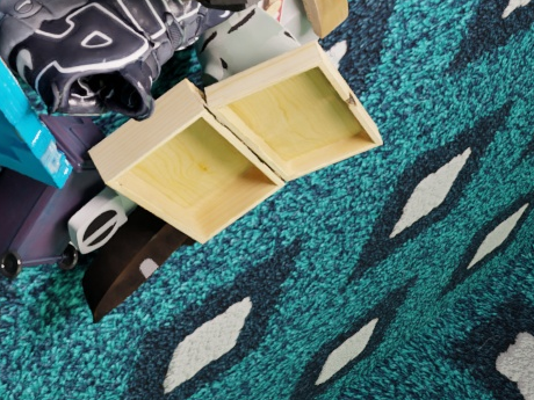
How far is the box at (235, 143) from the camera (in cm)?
113.0
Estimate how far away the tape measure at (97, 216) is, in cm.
112.2
